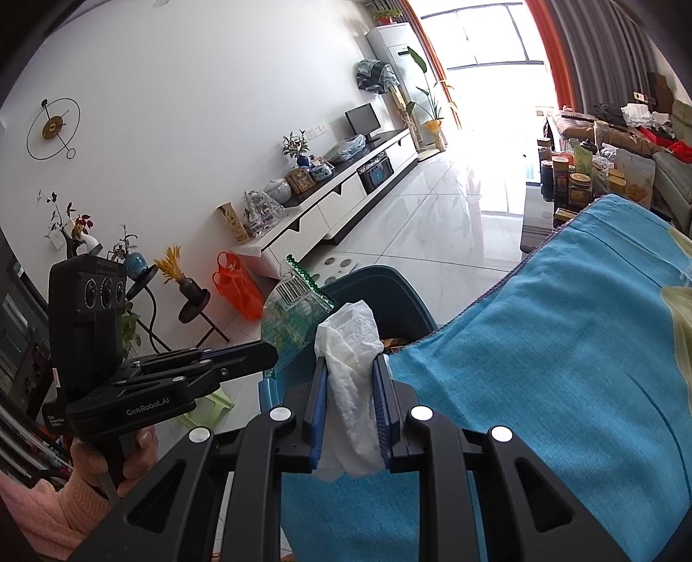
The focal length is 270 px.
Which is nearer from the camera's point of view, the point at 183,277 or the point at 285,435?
the point at 285,435

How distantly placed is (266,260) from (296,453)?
4.794 ft

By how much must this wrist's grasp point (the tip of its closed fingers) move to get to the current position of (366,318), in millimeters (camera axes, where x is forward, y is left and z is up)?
(1, -7, 27)

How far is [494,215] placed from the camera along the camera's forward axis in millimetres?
1389

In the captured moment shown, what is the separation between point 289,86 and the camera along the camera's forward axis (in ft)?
5.050

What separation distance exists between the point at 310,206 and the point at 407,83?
201.4cm

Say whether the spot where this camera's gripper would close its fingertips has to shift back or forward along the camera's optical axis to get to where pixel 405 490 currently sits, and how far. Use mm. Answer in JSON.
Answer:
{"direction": "back", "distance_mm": 27}

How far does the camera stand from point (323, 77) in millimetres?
1727

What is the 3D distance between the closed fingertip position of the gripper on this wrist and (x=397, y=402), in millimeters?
50

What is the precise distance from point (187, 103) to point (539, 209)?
191.8 cm

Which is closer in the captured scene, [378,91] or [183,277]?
[183,277]

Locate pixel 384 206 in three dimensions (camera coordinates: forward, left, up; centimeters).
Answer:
(194.2, -27.6, 71.2)

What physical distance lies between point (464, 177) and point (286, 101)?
1.545 metres

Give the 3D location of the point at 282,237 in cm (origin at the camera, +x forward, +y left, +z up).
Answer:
(146.7, 38.3, 35.7)

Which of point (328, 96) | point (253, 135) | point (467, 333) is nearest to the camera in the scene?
point (467, 333)

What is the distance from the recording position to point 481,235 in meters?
1.306

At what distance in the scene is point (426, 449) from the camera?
62 millimetres

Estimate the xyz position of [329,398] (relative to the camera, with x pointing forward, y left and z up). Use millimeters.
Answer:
(100, 8, -39)

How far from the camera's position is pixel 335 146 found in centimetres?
199.2

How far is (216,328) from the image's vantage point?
4.596 ft

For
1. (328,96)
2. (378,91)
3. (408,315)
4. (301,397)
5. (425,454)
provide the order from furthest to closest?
1. (378,91)
2. (328,96)
3. (408,315)
4. (301,397)
5. (425,454)

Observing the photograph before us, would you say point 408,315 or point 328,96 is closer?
point 408,315

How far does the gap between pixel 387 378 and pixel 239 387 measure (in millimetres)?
1311

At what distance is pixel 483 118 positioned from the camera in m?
2.443

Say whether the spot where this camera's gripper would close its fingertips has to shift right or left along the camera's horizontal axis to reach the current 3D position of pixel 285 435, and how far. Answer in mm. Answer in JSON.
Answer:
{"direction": "left", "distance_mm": 20}

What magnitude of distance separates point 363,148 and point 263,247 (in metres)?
1.309

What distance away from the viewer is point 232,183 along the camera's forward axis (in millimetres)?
1457
